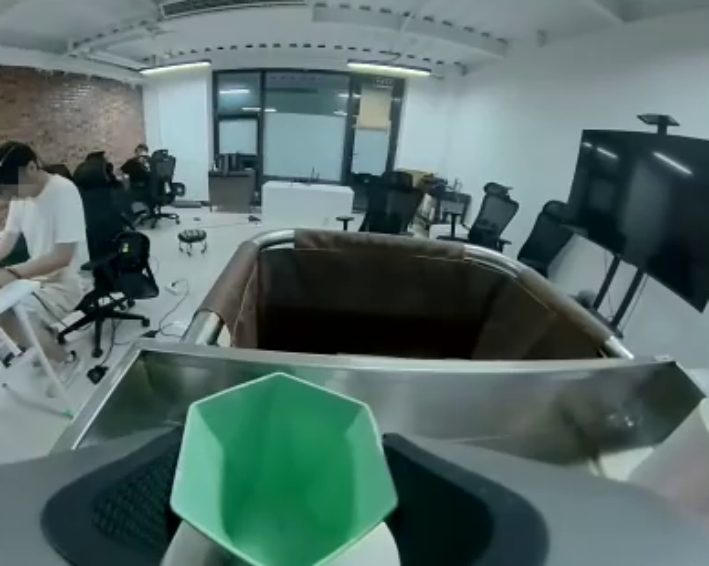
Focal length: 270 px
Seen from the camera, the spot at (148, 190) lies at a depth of 3.09m.
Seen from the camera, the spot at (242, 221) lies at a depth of 4.14m.
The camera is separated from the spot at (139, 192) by 3.07m.
